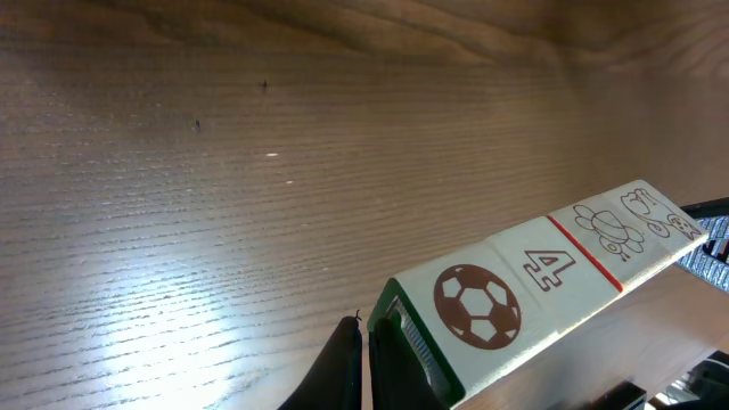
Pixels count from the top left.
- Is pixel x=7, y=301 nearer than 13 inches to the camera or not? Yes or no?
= Yes.
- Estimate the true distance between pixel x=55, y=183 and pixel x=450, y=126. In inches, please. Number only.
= 8.5
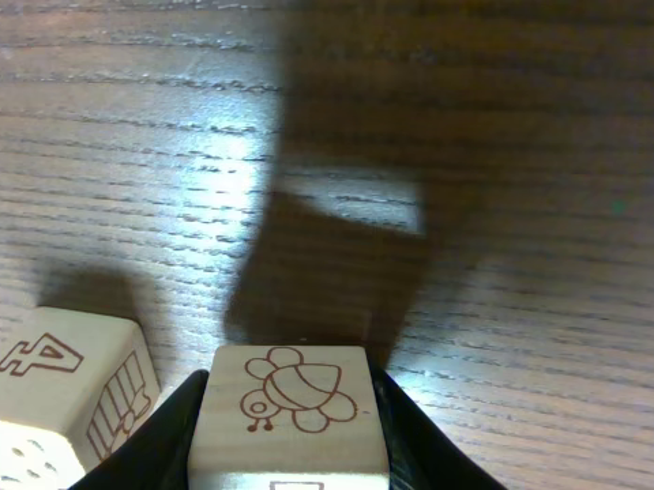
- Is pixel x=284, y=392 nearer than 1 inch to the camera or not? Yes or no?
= No.
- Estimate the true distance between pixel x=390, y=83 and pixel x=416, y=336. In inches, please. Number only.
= 1.9
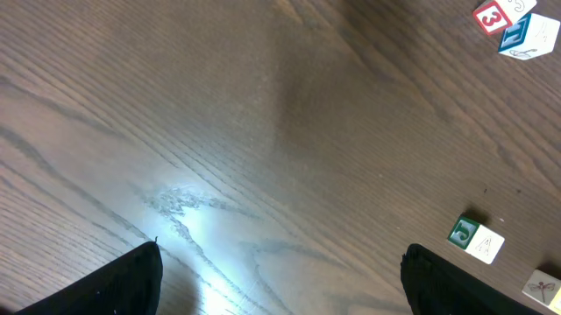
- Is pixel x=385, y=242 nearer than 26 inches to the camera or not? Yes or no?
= Yes.
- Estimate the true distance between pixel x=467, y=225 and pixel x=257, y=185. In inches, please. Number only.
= 8.4
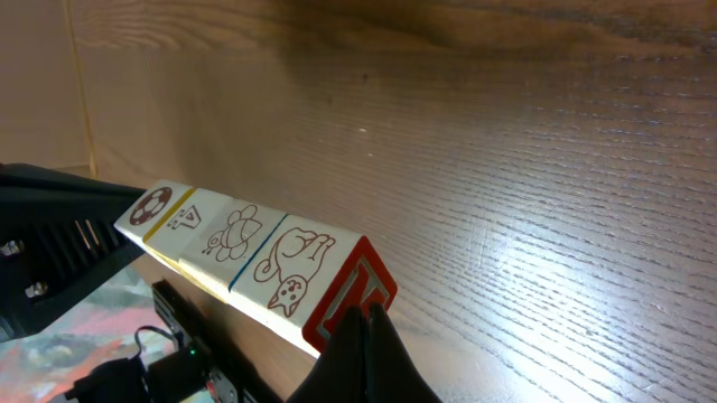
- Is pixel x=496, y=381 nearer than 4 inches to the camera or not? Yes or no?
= No.
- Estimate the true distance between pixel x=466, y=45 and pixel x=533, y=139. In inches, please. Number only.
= 2.3
